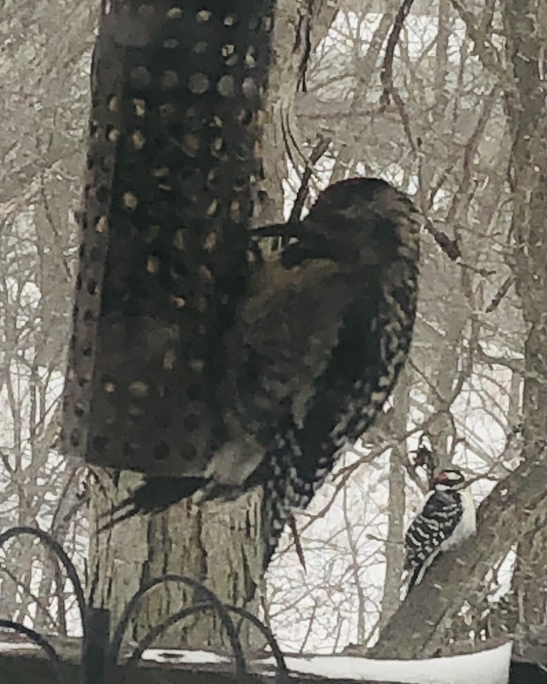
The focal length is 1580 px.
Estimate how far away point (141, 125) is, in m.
1.772
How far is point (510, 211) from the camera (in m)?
1.793
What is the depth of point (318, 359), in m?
1.783
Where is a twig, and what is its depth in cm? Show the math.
Pixel: (307, 178)
Edge pixels: (290, 222), (323, 138)
Apparent size = √((323 - 290)² + (222 - 138)²) = 90 px
Actual size ≈ 10.2 cm
Distance from the camera = focal length · actual size / apparent size = 1580 · 10.2 / 90 = 179.1 cm
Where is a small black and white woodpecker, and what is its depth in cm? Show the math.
Pixel: (439, 522)
Edge pixels: (409, 589), (464, 477)
Apparent size = √((464 - 409)² + (589 - 477)²) = 125 px
Actual size ≈ 14.1 cm
Distance from the camera = focal length · actual size / apparent size = 1580 · 14.1 / 125 = 178.2 cm
